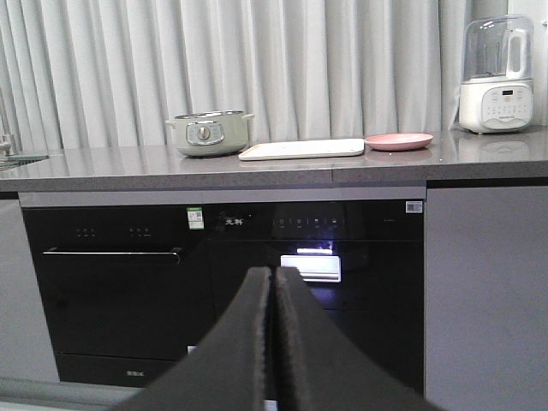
* **the appliance seen at (x=497, y=81) longest dimension:** 0.37 m.
* **camera-to-appliance seen at (x=497, y=81) distance:** 1.36 m.
